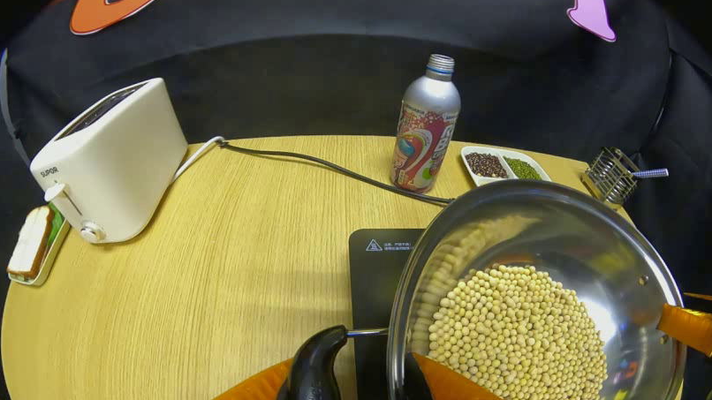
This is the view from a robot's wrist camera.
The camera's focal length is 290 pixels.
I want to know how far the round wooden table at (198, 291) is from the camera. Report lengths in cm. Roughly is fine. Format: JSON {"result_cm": 23}
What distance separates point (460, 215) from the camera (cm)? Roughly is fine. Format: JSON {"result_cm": 16}
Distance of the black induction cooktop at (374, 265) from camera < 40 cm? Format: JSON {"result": true}
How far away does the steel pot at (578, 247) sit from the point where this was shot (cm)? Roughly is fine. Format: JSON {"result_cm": 19}
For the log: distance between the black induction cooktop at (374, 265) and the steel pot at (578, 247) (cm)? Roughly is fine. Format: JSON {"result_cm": 18}
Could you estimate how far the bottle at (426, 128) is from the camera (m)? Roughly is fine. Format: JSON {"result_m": 0.27}
